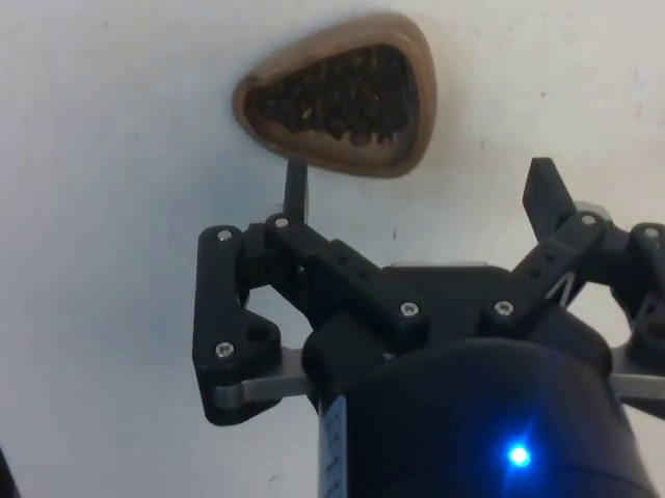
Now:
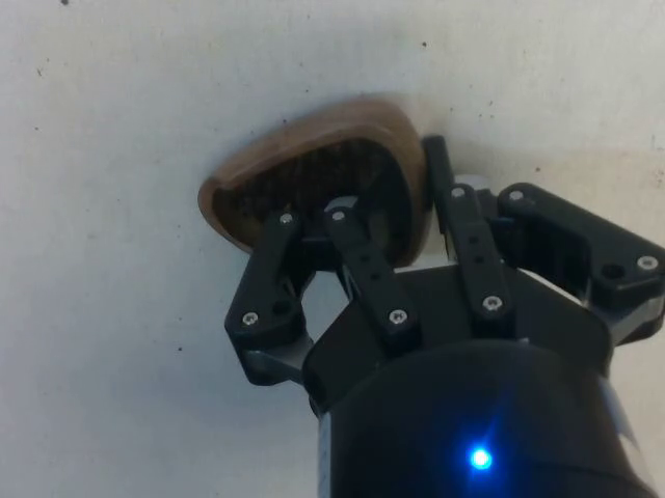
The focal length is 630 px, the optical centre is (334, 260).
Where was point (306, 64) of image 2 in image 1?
out of view
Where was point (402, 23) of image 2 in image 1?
out of view
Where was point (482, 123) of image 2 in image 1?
[500, 47]
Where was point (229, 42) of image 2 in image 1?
out of view
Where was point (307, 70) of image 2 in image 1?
out of view
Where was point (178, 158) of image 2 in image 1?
[224, 53]
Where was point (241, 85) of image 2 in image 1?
out of view
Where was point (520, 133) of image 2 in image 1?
[529, 59]
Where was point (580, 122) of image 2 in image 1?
[580, 55]
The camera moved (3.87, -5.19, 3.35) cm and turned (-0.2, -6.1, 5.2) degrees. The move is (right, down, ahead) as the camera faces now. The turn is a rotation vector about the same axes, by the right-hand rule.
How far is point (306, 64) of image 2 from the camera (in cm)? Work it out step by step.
Match in image 1: out of view, so can't triangulate
Depth by eye ≈ 23.9 cm
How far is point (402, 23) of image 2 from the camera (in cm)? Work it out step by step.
Match in image 1: out of view, so can't triangulate
Depth by eye ≈ 22.5 cm
